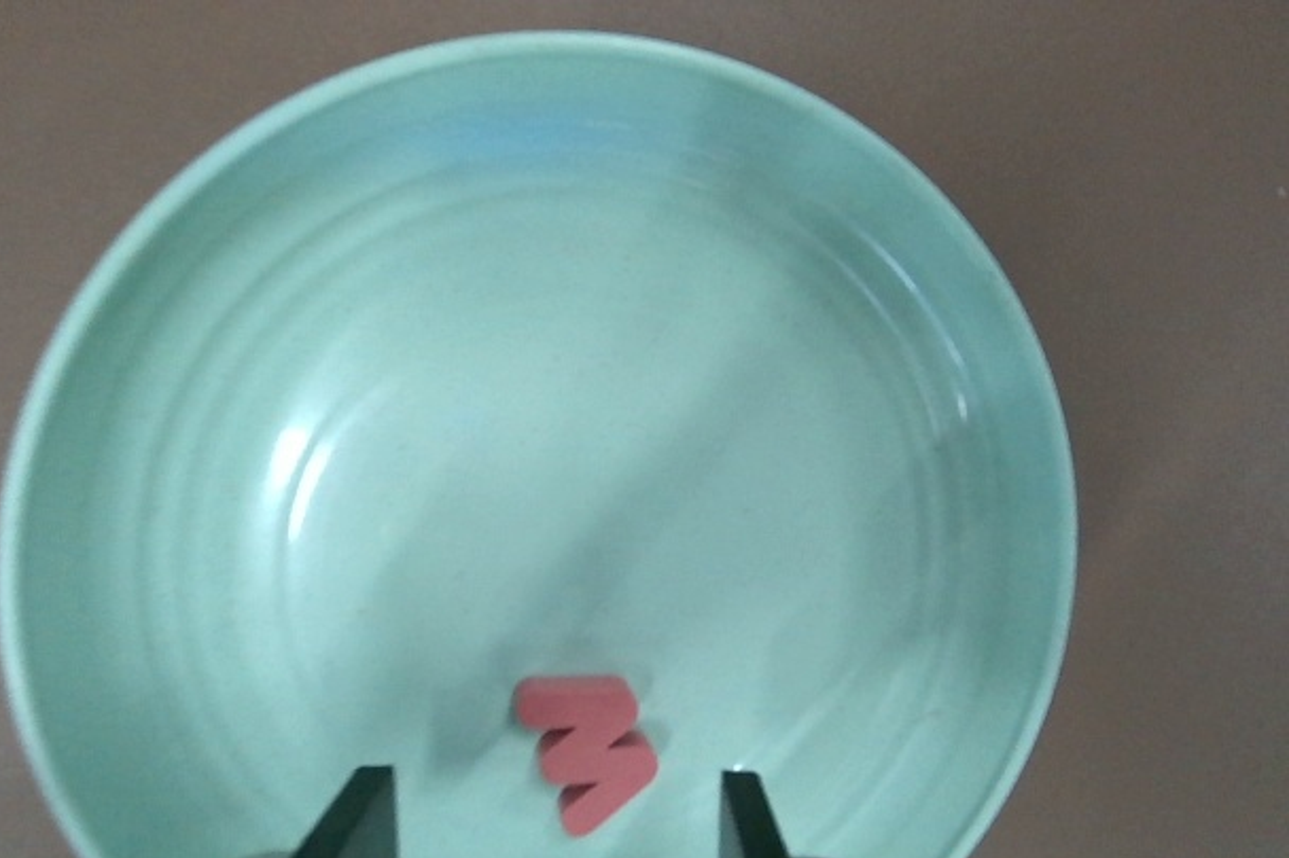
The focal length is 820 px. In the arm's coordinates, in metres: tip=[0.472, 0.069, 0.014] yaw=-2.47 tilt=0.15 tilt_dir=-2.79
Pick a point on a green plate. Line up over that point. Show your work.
Green plate: at (187, 424)
Spot straight below the gripper: (556, 781)
Error right in the picture ~ -0.066 m
Error up in the picture ~ 0.078 m
Picture right, in the arm's axes = (cos(yaw), sin(yaw)) = (cos(-2.47), sin(-2.47)) = (-0.783, -0.622)
Picture up, in the arm's axes = (-sin(yaw), cos(yaw)) = (0.622, -0.783)
Move = error right * picture right + error up * picture up = -0.066 * (-0.783, -0.622) + 0.078 * (0.622, -0.783) = (0.100, -0.020) m
New position = tip + move = (0.472, 0.069) + (0.100, -0.020) = (0.572, 0.049) m
Length of the move = sqrt(0.100**2 + (-0.020)**2) = 0.102 m
Already lined up (within 0.02 m)? 0.102 >= 0.02, so no
